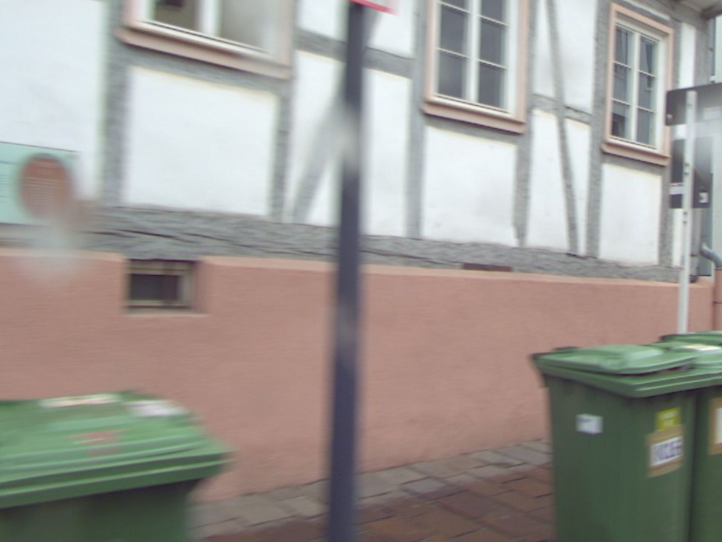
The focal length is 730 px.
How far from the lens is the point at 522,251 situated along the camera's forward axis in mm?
6134

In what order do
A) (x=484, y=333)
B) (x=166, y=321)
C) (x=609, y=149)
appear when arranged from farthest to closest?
(x=609, y=149), (x=484, y=333), (x=166, y=321)

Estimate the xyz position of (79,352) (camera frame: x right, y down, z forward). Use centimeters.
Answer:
(-150, 42, 409)

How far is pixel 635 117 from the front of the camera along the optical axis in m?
7.00

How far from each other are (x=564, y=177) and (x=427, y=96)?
1.63 m

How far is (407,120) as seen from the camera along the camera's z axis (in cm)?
545

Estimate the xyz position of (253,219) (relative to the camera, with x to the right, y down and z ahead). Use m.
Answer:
(-0.68, -0.32, 4.79)

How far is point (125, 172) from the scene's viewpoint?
433 centimetres

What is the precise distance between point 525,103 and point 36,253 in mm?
3904

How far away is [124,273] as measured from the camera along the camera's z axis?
4.45m

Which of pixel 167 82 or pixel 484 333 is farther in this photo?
pixel 484 333

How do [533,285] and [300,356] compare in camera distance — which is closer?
[300,356]

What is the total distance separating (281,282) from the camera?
4737 mm

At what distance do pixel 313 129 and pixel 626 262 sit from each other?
360cm

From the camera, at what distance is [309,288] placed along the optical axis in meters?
4.84

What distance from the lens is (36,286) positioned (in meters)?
3.97

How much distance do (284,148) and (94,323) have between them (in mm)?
1582

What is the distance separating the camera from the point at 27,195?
13.2 ft

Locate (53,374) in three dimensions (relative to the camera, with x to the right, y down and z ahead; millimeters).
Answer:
(-1598, 522, 4006)

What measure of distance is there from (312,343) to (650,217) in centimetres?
402

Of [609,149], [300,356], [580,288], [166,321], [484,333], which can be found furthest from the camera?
[609,149]

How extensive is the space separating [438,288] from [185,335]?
1936 mm
